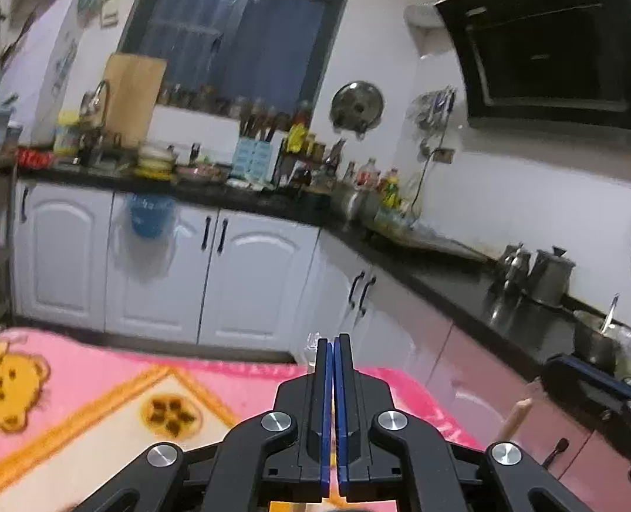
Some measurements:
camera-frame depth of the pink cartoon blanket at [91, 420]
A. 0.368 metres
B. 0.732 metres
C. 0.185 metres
A. 0.368 metres

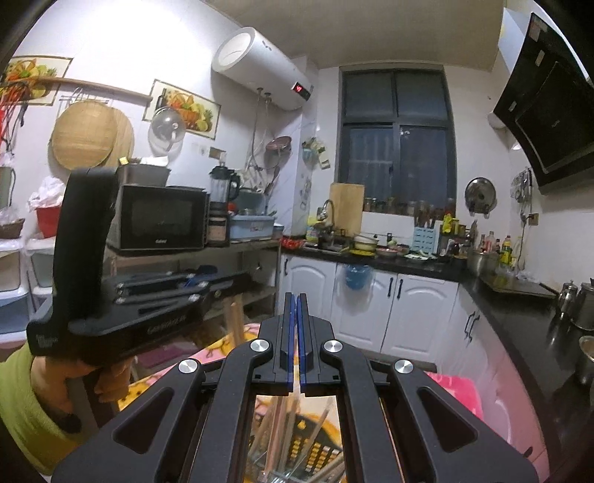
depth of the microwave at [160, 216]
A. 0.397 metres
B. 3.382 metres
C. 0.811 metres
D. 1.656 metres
C. 0.811 metres

